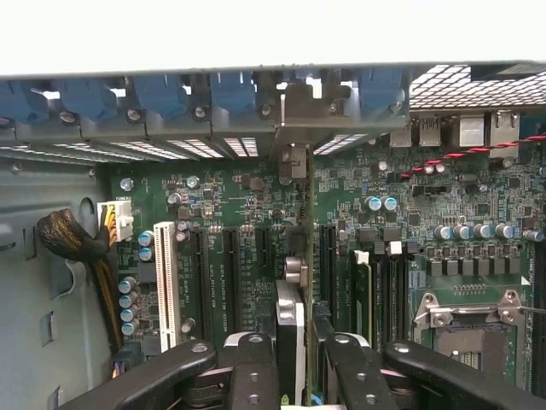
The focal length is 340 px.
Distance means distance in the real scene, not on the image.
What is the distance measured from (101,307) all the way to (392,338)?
189mm

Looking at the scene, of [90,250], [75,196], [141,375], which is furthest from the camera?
[75,196]

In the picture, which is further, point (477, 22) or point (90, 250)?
point (90, 250)

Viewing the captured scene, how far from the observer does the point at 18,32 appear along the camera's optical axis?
6.2 cm

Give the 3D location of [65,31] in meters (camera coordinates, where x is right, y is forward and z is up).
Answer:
(-0.039, 0.062, 0.033)

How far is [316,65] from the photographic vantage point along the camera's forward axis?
0.065m

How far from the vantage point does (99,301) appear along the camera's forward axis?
20.6 cm

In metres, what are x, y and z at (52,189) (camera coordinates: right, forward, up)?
(-0.109, 0.166, 0.010)

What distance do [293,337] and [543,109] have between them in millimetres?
186

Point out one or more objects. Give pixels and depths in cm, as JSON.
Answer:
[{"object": "green motherboard", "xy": [222, 222], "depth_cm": 21.6}, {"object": "gpu", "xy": [290, 333], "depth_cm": 13.4}]

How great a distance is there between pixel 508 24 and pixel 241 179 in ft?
0.541

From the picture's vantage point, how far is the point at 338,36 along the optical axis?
6.4cm

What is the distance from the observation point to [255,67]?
0.065 meters

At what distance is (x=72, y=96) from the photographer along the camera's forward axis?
9.0cm

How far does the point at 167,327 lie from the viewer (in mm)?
208

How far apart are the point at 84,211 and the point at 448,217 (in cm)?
22.7

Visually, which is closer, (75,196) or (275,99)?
(275,99)

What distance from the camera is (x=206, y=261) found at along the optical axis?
216 mm
